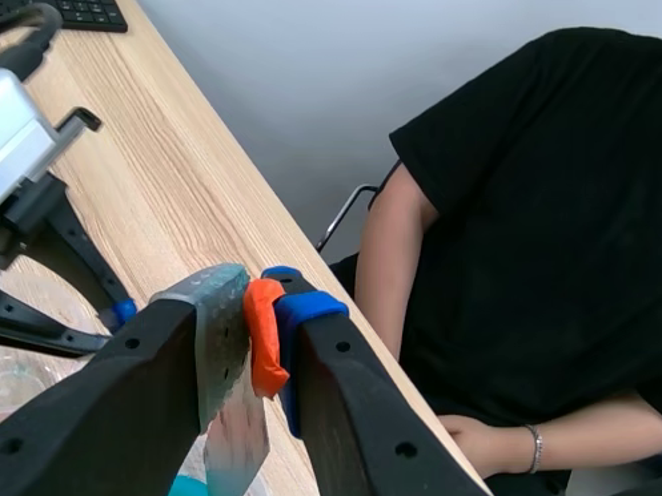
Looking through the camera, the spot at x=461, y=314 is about 67 centimetres away.
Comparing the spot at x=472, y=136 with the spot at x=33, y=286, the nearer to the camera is the spot at x=33, y=286.
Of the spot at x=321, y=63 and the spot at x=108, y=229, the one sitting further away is the spot at x=321, y=63.
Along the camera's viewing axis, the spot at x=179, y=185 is 55 centimetres out.
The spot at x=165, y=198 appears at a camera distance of 53 centimetres.
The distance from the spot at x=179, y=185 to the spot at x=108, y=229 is 10 centimetres.
